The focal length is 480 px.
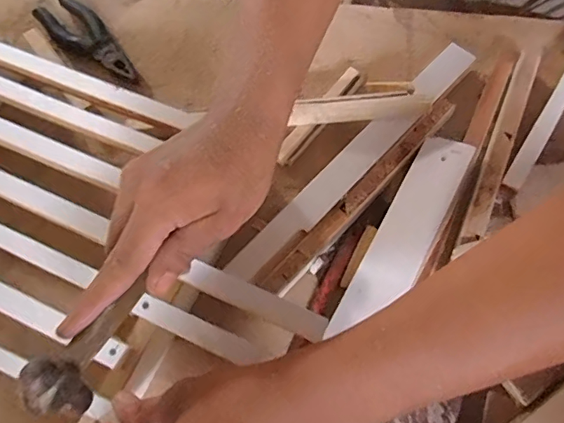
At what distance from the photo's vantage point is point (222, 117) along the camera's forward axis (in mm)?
307

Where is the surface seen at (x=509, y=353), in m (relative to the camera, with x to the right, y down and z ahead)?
(0.121, 0.075, 0.250)

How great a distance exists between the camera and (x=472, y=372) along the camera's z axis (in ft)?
0.838

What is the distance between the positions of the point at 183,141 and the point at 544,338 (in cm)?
23.6

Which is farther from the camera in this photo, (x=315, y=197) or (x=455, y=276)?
(x=315, y=197)

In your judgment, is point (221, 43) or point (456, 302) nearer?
point (456, 302)

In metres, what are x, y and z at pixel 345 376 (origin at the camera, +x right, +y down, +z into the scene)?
(0.034, 0.089, 0.261)

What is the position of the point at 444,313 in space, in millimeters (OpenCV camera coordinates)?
(89, 56, 260)

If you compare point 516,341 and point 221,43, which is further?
point 221,43

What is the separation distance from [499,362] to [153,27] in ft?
1.532

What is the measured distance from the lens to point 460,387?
0.261m

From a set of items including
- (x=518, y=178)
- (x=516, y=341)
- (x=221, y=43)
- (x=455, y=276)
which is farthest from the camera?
(x=221, y=43)

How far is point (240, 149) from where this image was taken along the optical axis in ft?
0.985

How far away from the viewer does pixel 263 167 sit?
31.1cm

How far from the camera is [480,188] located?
406 mm

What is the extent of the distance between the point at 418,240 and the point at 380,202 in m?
0.053

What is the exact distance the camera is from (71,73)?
43.0cm

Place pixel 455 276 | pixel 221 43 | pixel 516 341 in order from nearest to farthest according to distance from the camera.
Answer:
pixel 516 341
pixel 455 276
pixel 221 43

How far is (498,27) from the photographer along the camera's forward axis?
1.635 ft

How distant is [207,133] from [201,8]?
29.2 cm

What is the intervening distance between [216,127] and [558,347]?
0.231 m

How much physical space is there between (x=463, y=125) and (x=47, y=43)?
437 mm

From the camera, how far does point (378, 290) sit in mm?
382
